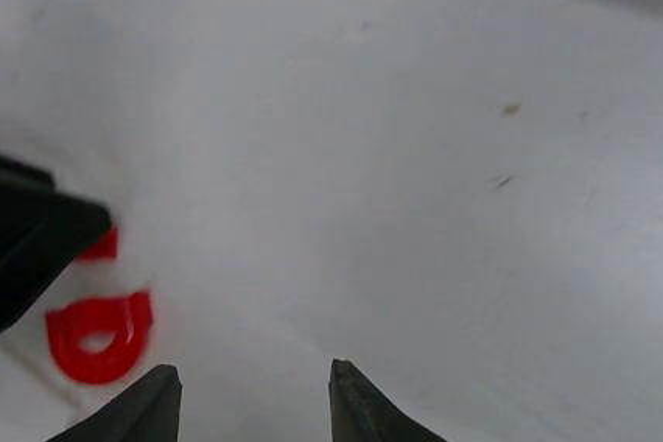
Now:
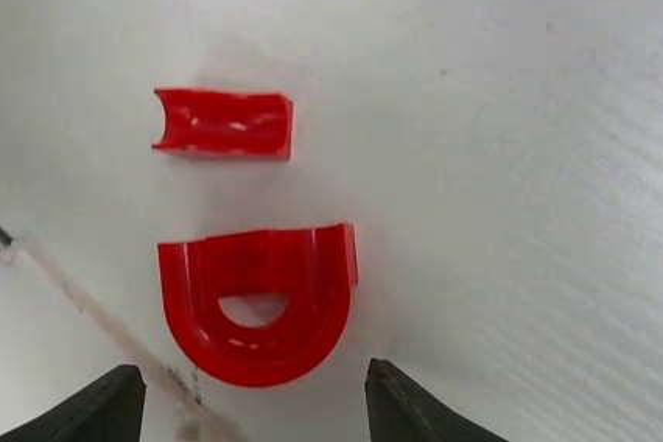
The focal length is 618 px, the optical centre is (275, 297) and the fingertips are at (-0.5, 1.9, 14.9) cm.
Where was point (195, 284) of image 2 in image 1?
[65, 331]
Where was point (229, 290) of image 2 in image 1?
[83, 332]
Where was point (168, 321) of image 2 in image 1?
[52, 353]
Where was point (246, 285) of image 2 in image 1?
[90, 328]
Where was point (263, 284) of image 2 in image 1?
[99, 327]
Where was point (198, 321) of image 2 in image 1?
[68, 351]
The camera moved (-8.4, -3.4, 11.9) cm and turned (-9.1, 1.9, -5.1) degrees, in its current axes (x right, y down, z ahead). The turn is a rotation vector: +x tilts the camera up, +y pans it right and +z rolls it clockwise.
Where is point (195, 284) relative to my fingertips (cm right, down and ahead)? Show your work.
In image 1: (65, 331)
Lens distortion: small
With the camera's turn undone = (65, 331) rotated by (9.1, -1.9, 5.1) degrees = (43, 212)
Shift in x = 43 − 195 = -152 px
Pixels from centre = 43 − 275 = -232 px
Depth = (focal length × move right − pixels from centre × move ahead) / shift = (618 × (-8.4) − (-232) × 11.9) / (-152) = (-5191.2 − (-2760.8)) / (-152) = -2430.4 / (-152) = 16.0 cm
Right of the camera = (x − centre x) × depth / focal length = (195 − 275) × 16.0 / 618 = -2.1 cm
Down from the camera = (y − centre y) × depth / focal length = (284 − 297) × 16.0 / 618 = -0.3 cm
Offset = (right, down, depth) − fingertips = (-2.1, -0.3, 16.0) − (-0.5, 1.9, 14.9) = (-1.6, -2.2, 1.1) cm
Between the fingers? no
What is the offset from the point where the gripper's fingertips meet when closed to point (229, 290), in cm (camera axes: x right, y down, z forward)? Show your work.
In image 1: (83, 332)
Lens distortion: small
With the camera's turn undone = (83, 332) rotated by (9.1, -1.9, 5.1) degrees = (61, 215)
Shift in x = 61 − 229 = -168 px
Pixels from centre = 61 − 275 = -214 px
Depth = (focal length × move right − pixels from centre × move ahead) / shift = (618 × (-8.4) − (-214) × 11.9) / (-168) = (-5191.2 − (-2546.6)) / (-168) = -2644.6 / (-168) = 15.7 cm
Right of the camera = (x − centre x) × depth / focal length = (229 − 275) × 15.7 / 618 = -1.2 cm
Down from the camera = (y − centre y) × depth / focal length = (290 − 297) × 15.7 / 618 = -0.2 cm
Offset = (right, down, depth) − fingertips = (-1.2, -0.2, 15.7) − (-0.5, 1.9, 14.9) = (-0.7, -2.1, 0.8) cm
Between the fingers? no
